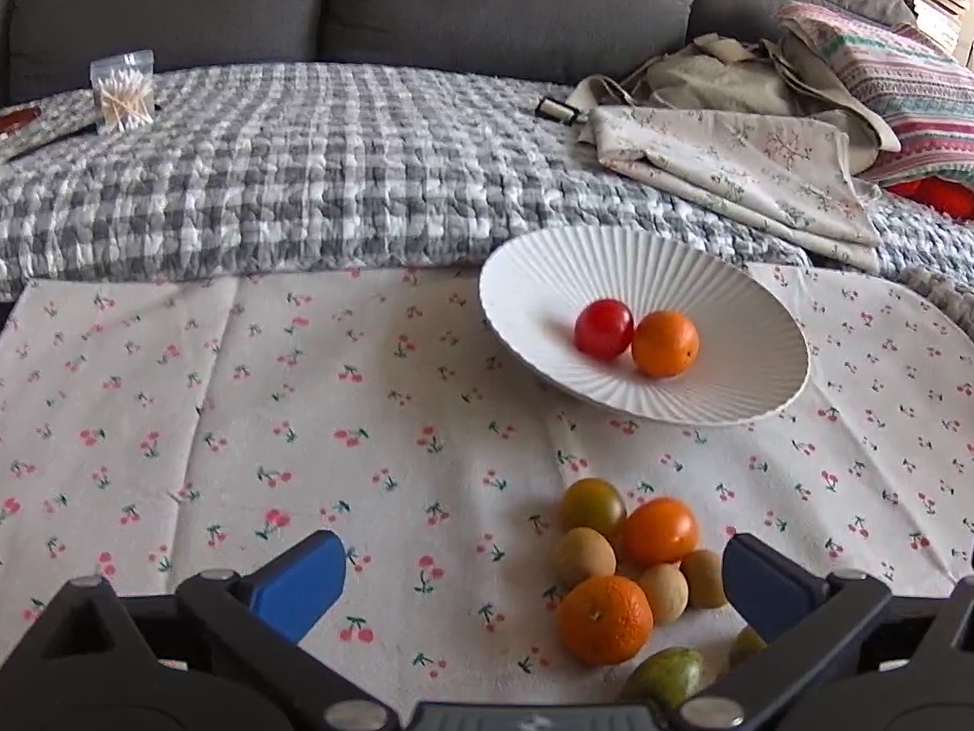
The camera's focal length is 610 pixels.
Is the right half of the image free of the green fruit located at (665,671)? No.
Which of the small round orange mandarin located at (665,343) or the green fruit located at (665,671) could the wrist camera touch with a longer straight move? The small round orange mandarin.
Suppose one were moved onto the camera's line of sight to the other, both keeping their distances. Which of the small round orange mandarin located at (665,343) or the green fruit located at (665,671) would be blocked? The small round orange mandarin.
